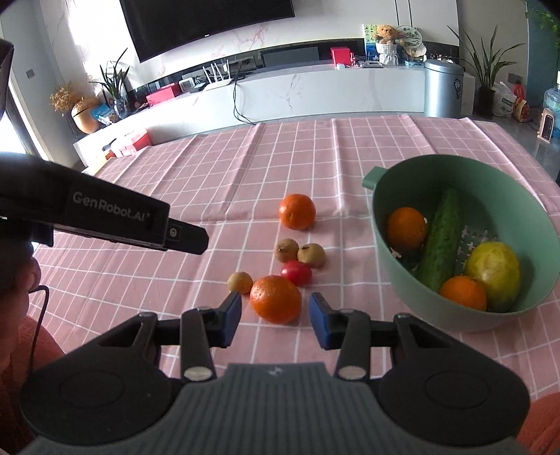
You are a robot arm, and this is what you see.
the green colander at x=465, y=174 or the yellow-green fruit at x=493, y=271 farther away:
the green colander
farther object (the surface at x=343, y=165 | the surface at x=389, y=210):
the surface at x=343, y=165
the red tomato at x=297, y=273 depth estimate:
0.249 m
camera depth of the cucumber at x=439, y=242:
0.211 m
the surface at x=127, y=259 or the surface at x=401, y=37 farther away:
the surface at x=401, y=37
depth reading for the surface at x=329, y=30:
1.342 m
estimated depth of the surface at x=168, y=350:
0.233 m
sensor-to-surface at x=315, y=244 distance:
0.265 m
